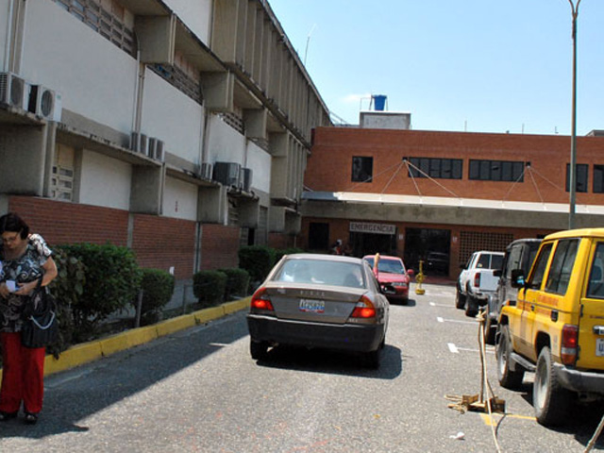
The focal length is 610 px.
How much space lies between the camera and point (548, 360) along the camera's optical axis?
5.86m

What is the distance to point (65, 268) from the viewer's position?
23.7ft

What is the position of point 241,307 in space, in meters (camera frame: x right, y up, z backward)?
(-1.53, -2.02, -15.28)

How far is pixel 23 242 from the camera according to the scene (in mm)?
5203

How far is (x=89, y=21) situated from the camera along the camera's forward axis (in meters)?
12.8

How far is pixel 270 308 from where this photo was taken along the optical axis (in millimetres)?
8164

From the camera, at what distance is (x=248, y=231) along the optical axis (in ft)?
90.5

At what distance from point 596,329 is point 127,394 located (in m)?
4.58

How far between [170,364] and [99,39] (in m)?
7.87

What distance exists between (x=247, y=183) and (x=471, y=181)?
1897cm

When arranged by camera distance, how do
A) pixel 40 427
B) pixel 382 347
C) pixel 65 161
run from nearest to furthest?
pixel 40 427 < pixel 382 347 < pixel 65 161

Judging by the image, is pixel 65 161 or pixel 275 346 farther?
pixel 65 161

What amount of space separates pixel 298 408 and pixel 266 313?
222cm

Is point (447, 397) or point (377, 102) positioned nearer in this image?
point (447, 397)

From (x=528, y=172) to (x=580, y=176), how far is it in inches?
125

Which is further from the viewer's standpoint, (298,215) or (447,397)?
(298,215)

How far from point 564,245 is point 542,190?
33.1m

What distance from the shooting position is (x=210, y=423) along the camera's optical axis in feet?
17.8

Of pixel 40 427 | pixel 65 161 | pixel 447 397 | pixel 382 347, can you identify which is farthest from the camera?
pixel 65 161

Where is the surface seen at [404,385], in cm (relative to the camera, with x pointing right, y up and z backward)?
(127, -198, -757)

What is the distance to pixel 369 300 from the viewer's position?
804 cm

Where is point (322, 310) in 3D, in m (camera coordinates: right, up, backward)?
(0.27, -1.10, -8.02)

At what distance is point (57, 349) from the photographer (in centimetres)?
706
